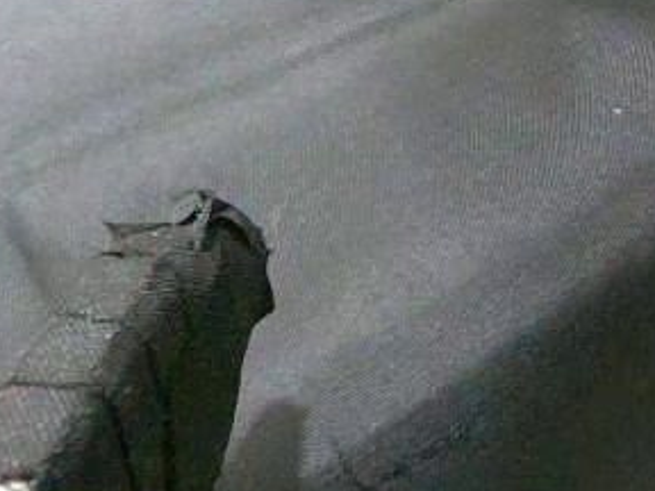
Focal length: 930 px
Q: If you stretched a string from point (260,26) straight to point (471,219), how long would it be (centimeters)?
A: Around 7.0 cm.
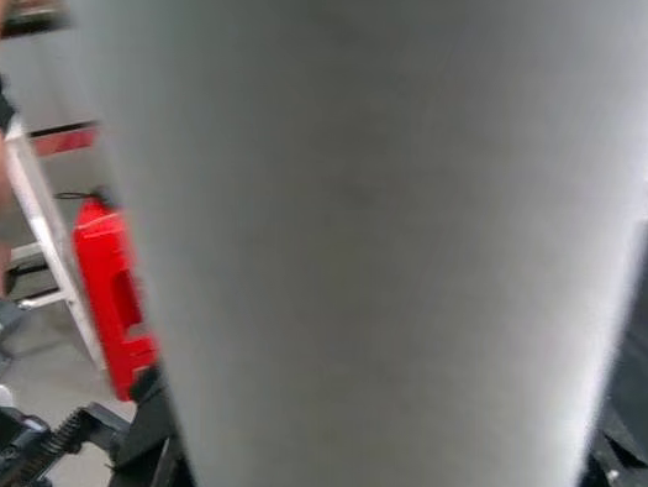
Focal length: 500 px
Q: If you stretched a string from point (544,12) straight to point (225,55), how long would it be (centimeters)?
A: Around 2.3 cm.
